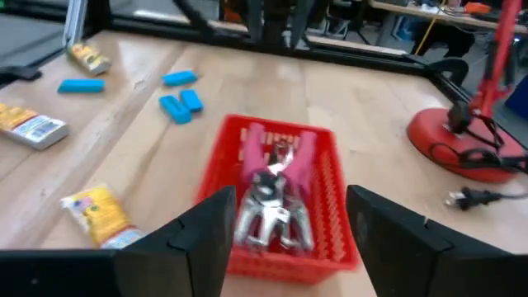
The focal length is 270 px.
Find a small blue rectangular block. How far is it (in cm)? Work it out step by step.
Position in the image: (178, 78)
Opposite edges: (164, 82), (195, 75)
Apparent size = √((195 - 164)² + (82 - 75)²) = 32 px
Physical size ≈ 5.1 cm
Depth = focal length · physical size / apparent size = 270 · 5.1 / 32 = 43.0 cm
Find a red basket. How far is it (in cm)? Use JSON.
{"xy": [277, 266], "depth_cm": 17.4}
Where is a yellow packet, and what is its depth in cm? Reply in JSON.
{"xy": [92, 205], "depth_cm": 21.3}
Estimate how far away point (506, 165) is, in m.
0.311
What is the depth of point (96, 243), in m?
0.193
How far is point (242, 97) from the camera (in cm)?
41.8
